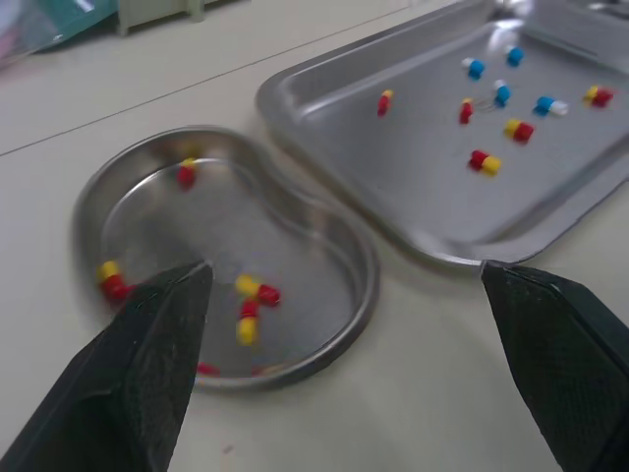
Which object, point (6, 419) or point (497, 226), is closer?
point (6, 419)

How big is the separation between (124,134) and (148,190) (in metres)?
0.078

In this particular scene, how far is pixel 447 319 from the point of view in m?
0.177

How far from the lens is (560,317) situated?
2.82 inches

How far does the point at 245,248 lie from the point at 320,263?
42 millimetres

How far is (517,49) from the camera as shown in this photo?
326 millimetres

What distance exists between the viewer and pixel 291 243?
202 mm

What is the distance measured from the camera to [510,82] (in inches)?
12.12

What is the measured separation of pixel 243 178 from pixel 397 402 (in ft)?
0.481

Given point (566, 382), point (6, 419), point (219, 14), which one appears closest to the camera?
point (566, 382)

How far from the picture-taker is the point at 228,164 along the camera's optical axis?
0.235 m

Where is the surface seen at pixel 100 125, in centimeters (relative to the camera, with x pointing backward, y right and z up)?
(-28.5, -16.1, 8.2)

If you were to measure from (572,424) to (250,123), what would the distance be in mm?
257

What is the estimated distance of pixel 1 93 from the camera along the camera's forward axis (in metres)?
0.319

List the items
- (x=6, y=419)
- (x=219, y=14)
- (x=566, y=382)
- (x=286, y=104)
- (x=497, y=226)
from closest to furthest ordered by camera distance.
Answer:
(x=566, y=382) < (x=6, y=419) < (x=497, y=226) < (x=286, y=104) < (x=219, y=14)

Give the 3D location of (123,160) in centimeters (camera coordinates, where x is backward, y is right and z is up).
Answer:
(-22.0, -11.1, 4.3)

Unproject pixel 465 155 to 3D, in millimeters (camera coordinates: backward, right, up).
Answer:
(-252, 97, 52)

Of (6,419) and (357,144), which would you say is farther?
(357,144)

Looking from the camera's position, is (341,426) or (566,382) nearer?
(566,382)

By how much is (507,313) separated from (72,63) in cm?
40.9

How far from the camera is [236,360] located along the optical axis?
16.4cm

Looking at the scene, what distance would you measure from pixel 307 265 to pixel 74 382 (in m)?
0.138

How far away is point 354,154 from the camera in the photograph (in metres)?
0.255
